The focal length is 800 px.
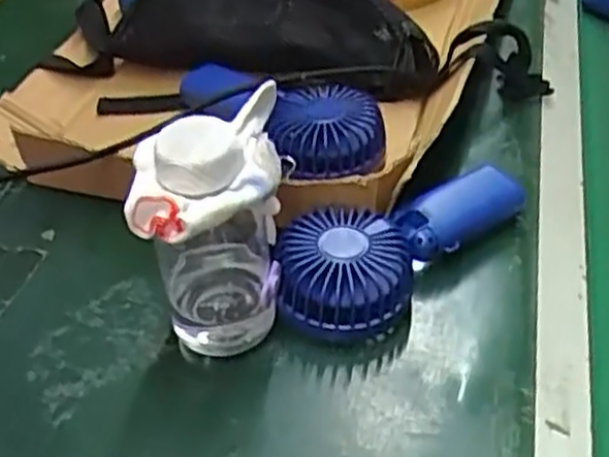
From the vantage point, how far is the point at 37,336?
49.7cm

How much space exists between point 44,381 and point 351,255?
0.648ft

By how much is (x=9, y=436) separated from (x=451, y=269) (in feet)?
0.956

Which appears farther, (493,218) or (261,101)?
(493,218)

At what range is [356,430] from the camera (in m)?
0.448

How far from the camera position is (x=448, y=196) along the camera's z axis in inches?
20.78

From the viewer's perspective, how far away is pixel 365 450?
1.438ft

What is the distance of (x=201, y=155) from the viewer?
1.278 ft

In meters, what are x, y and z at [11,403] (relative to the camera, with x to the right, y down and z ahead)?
(-0.170, 0.102, 0.466)

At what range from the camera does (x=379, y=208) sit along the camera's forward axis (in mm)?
526

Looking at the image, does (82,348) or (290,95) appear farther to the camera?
(290,95)

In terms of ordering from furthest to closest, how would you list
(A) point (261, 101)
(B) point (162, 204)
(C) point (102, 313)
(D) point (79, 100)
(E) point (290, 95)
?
(D) point (79, 100)
(E) point (290, 95)
(C) point (102, 313)
(A) point (261, 101)
(B) point (162, 204)

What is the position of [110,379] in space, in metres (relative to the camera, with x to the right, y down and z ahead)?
(-0.115, 0.089, 0.477)

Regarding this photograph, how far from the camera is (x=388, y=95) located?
0.641 metres

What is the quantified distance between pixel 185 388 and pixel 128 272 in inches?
4.07

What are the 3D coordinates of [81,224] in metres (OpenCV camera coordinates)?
(-0.160, -0.003, 0.573)

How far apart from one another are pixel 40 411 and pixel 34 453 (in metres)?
0.027

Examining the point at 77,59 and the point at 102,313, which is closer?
the point at 102,313

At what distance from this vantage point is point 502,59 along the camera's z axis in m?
0.646

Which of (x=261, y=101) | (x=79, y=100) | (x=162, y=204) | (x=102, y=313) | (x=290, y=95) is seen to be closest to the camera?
(x=162, y=204)

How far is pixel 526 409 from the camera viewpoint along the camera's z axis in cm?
44.6

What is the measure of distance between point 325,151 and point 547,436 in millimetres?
237

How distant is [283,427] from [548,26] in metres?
0.459
